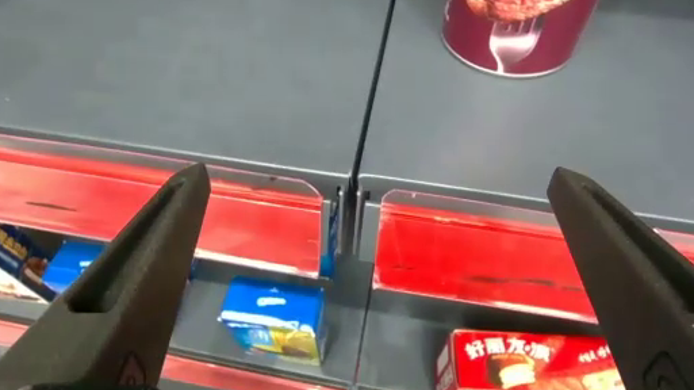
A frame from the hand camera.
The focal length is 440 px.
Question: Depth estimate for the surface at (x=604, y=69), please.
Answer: I'd say 0.225 m.

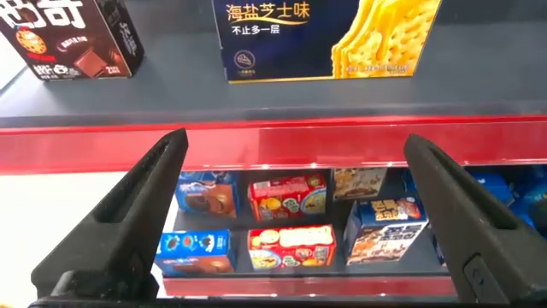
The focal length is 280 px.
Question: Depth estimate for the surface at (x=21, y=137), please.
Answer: I'd say 0.219 m.

